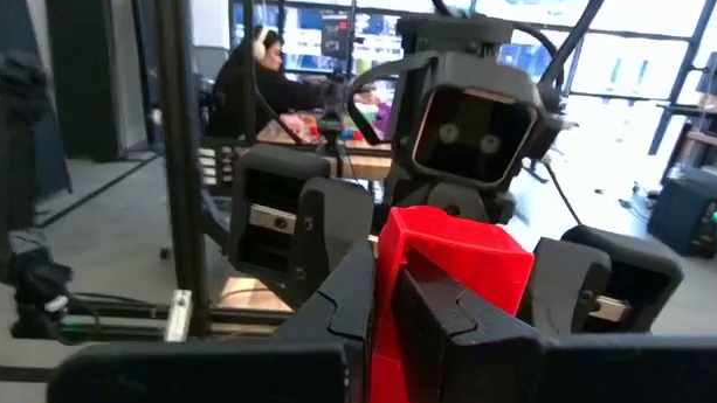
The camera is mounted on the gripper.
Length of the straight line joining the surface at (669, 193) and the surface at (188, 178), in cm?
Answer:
377
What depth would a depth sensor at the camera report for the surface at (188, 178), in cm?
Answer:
50
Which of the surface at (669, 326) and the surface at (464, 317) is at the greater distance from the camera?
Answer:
surface at (669, 326)
